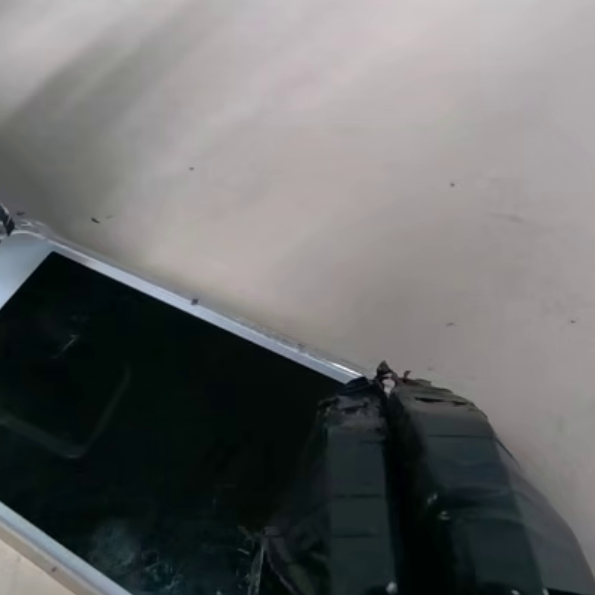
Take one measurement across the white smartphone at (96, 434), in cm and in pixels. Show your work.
Real size ≈ 5.5 cm
Endpoints: (40, 564), (161, 289)
Size in pixels = √((161 - 40)² + (564 - 289)²) = 300 px
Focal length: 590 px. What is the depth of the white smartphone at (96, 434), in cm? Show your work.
Depth = focal length × real size / size in pixels = 590 × 5.5 / 300 = 10.8 cm
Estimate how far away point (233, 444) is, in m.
0.100
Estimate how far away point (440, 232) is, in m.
0.121
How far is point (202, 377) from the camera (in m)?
0.108
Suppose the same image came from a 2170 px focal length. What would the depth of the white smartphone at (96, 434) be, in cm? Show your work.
Depth = focal length × real size / size in pixels = 2170 × 5.5 / 300 = 39.8 cm
